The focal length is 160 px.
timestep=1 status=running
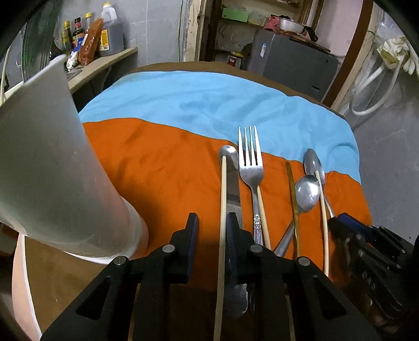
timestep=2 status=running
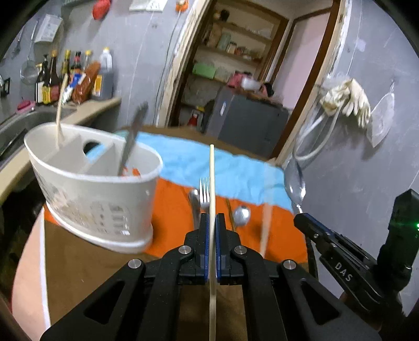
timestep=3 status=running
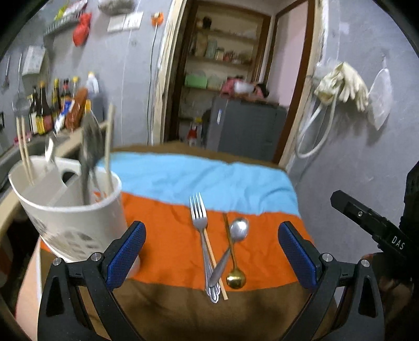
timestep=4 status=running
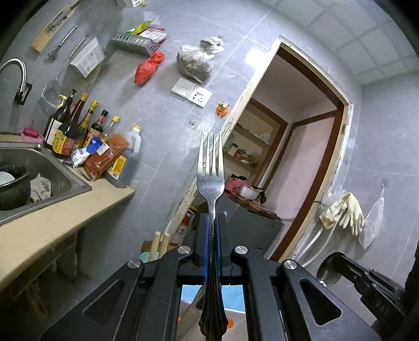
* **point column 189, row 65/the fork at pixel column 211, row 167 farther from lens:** Point column 189, row 65.
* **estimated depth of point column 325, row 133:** 119.1 centimetres.
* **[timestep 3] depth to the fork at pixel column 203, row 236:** 23.7 centimetres.
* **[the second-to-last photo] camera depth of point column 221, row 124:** 108.1 centimetres.
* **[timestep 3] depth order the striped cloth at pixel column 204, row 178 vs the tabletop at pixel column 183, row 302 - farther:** The striped cloth.
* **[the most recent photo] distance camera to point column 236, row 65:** 66.1 centimetres.
